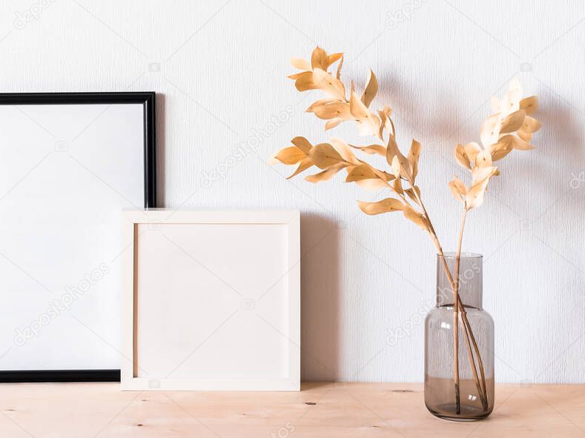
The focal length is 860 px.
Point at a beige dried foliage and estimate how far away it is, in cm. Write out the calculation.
Pixel: (386, 146)
Endpoints: (293, 140), (530, 149)
Span in pixels = √((530 − 293)² + (149 − 140)²) = 237 px
True span ≈ 29.1 cm
Distance from the camera = focal length × true span / span in pixels = 860 × 29.1 / 237 = 105.6 cm
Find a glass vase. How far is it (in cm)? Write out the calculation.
Pixel: (460, 343)
Endpoints: (460, 255), (460, 419)
Span in pixels = 419 − 255 = 164 px
True span ≈ 19.7 cm
Distance from the camera = focal length × true span / span in pixels = 860 × 19.7 / 164 = 103.3 cm
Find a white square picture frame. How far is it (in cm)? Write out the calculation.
Pixel: (210, 300)
Endpoints: (208, 389), (211, 211)
Span in pixels = √((211 − 208)² + (389 − 211)²) = 178 px
True span ≈ 23.1 cm
Distance from the camera = focal length × true span / span in pixels = 860 × 23.1 / 178 = 111.6 cm
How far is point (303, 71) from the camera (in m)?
1.115
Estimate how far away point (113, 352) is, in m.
1.140
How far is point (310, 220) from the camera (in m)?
1.142
